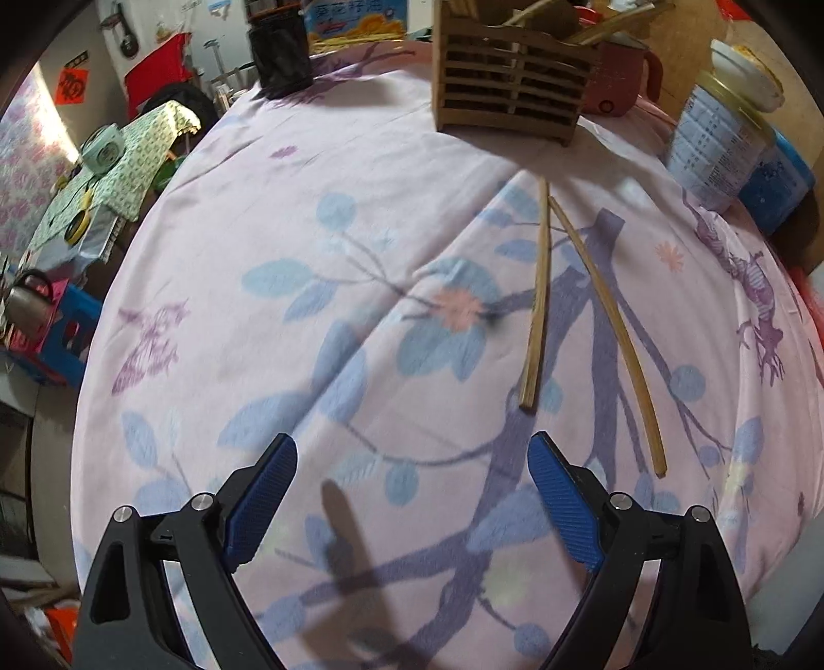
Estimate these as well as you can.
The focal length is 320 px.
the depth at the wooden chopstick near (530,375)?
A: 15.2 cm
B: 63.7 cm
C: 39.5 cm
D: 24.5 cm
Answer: A
